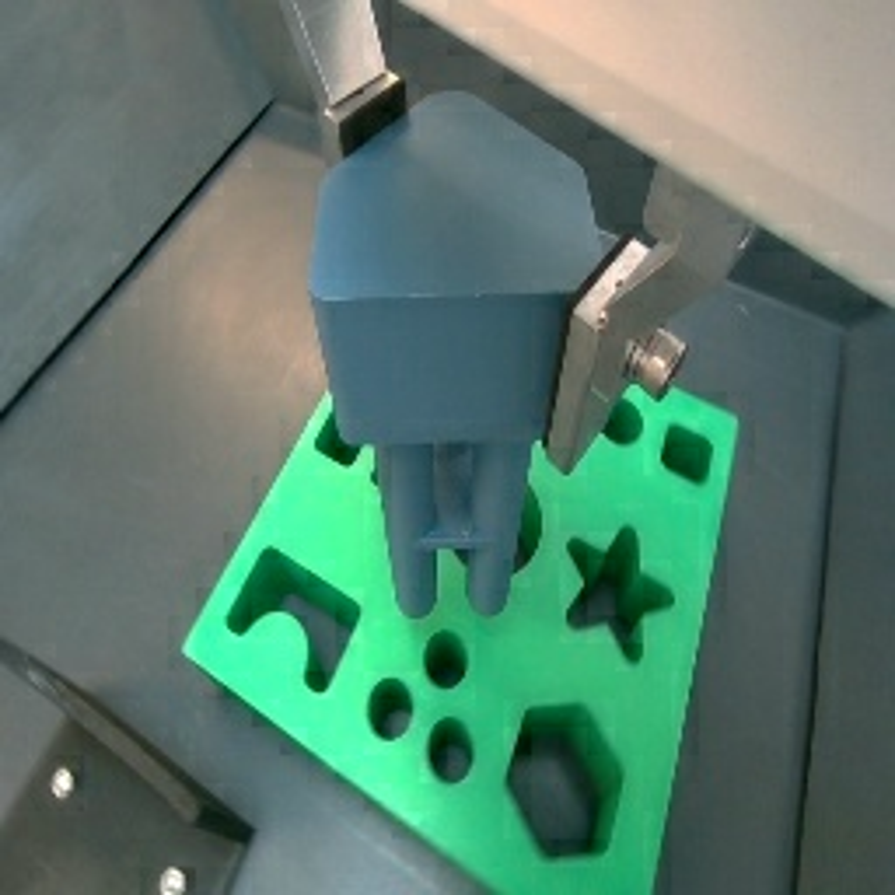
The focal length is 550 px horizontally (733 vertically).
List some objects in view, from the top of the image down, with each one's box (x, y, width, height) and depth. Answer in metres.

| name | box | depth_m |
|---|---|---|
| green shape sorting board | [185, 388, 553, 507] | 0.288 |
| black metal bracket | [0, 640, 252, 255] | 0.275 |

